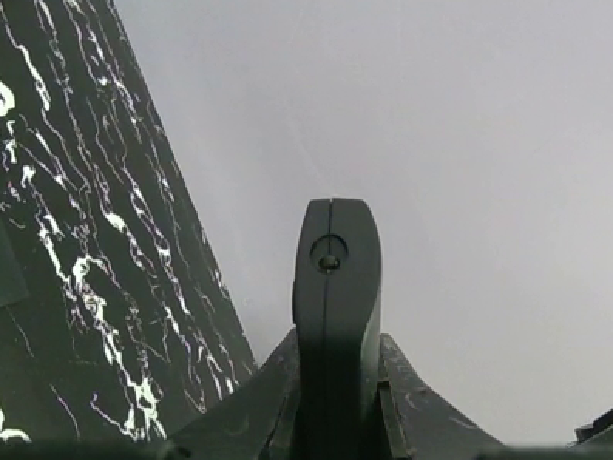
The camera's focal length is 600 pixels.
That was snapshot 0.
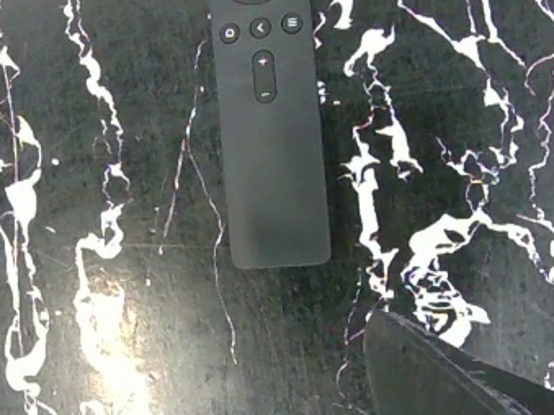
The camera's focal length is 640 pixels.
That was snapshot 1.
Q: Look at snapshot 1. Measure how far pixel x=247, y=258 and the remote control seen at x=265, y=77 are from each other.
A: 69 millimeters
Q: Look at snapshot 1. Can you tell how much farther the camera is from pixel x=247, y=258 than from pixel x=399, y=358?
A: 116 millimeters
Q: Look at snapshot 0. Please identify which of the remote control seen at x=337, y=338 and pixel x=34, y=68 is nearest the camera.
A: the remote control seen at x=337, y=338
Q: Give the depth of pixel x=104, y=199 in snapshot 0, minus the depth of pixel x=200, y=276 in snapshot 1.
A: 272 millimeters
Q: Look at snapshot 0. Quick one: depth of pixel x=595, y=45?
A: 668 millimeters
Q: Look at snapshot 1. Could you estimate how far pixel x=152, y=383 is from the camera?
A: 264 millimeters
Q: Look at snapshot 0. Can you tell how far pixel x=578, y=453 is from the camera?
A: 32 millimeters
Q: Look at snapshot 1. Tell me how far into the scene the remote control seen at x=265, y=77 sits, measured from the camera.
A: 245 millimeters
